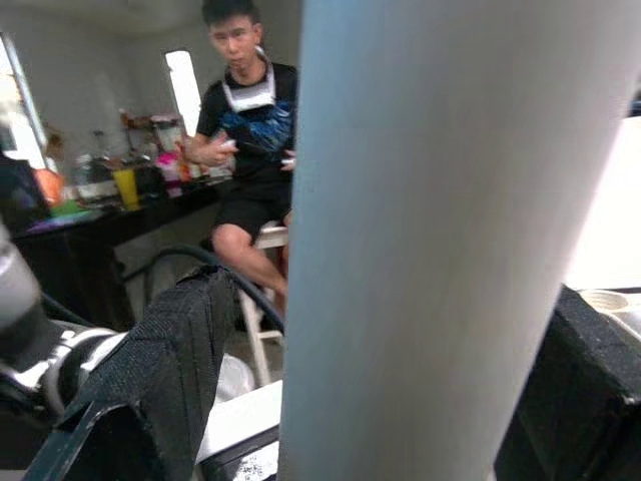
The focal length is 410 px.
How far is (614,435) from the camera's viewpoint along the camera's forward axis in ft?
0.20

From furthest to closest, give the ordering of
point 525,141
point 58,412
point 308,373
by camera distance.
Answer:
point 58,412
point 308,373
point 525,141

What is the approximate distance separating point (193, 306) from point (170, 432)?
23mm

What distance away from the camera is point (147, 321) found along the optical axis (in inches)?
2.98

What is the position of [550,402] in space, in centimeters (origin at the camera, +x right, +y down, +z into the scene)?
(4.0, 2.9, 7.1)

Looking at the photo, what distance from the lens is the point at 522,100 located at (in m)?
0.05

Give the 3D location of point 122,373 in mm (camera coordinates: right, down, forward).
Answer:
(-32, 22, 64)

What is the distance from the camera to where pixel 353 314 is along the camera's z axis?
6.0cm

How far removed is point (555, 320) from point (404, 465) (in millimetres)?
37

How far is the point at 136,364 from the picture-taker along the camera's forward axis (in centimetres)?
6.5

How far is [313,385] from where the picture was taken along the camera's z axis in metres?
0.07

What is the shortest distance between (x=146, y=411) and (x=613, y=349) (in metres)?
0.07

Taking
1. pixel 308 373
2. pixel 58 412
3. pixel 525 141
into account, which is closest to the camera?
pixel 525 141

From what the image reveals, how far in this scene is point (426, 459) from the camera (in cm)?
6.4

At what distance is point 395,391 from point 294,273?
0.079 ft

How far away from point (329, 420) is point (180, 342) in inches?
1.16

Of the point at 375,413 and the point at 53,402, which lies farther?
the point at 53,402

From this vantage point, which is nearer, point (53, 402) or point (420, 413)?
point (420, 413)

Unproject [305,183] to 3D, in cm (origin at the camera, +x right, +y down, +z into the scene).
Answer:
(-0.3, -0.8, 6.1)

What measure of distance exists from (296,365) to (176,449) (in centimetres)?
2.6

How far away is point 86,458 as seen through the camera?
0.06m

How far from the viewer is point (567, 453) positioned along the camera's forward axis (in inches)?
2.66

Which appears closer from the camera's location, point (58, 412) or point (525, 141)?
point (525, 141)
